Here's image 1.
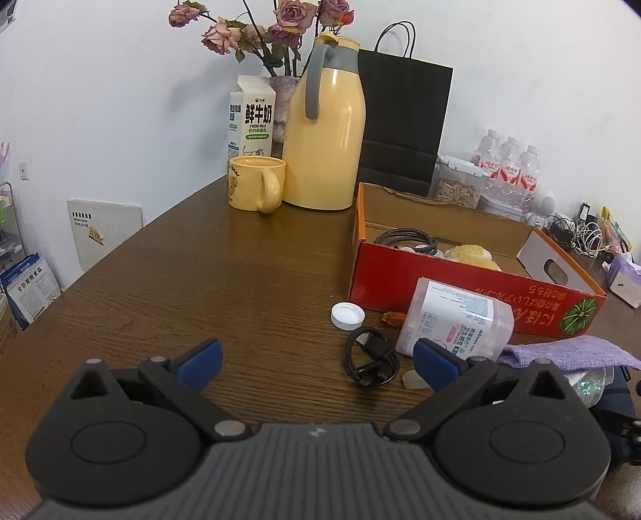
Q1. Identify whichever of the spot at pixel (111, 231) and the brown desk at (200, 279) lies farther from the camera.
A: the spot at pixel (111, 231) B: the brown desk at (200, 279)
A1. A: the spot at pixel (111, 231)

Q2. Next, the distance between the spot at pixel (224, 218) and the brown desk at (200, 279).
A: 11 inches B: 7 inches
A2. B: 7 inches

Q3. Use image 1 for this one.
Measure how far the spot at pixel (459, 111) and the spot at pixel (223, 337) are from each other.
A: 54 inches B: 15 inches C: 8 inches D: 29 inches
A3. D: 29 inches

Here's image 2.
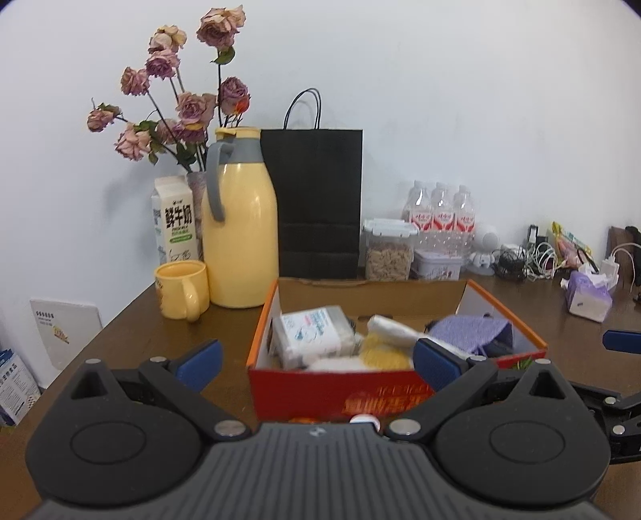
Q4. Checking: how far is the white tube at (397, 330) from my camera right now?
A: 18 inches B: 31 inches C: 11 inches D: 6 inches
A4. C: 11 inches

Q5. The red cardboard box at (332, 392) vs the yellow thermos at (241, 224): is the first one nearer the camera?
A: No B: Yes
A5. B: Yes

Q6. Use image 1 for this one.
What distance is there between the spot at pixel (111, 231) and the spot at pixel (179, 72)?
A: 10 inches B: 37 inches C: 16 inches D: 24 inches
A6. D: 24 inches

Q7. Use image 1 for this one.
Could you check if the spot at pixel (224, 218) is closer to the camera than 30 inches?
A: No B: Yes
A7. B: Yes

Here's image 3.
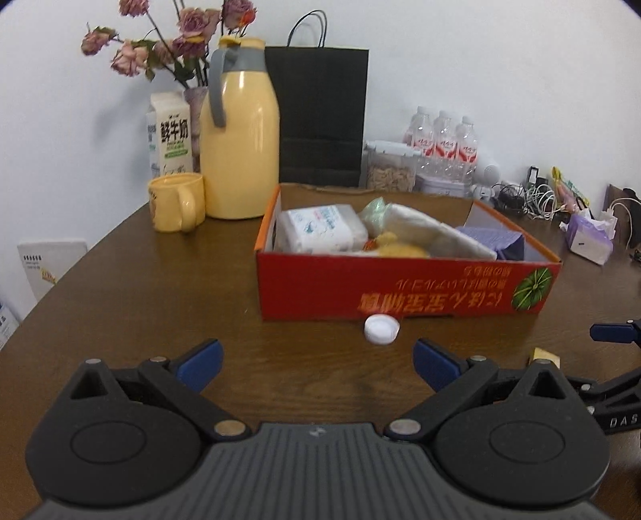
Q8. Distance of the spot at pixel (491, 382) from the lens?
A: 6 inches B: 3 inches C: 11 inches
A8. B: 3 inches

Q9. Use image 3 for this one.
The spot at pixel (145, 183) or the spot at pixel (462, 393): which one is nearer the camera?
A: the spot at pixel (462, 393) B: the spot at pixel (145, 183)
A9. A: the spot at pixel (462, 393)

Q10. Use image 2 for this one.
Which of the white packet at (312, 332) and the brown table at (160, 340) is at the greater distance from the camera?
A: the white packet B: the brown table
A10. B: the brown table

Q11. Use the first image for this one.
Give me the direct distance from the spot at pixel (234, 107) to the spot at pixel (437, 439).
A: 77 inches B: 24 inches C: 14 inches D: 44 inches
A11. B: 24 inches

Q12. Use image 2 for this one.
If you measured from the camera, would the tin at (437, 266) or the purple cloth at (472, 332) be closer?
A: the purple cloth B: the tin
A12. A: the purple cloth

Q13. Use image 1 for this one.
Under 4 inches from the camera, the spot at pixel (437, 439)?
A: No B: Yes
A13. B: Yes

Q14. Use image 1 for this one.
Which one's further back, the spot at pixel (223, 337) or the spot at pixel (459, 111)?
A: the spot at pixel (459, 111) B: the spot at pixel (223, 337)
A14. A: the spot at pixel (459, 111)

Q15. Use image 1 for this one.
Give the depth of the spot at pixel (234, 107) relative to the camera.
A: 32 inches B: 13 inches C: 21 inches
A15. C: 21 inches

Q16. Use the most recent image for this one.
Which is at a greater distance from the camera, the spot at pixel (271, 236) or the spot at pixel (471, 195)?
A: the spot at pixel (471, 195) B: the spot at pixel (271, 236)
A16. A: the spot at pixel (471, 195)

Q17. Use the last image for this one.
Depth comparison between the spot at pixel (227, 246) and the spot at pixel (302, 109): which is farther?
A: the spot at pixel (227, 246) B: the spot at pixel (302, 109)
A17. B: the spot at pixel (302, 109)

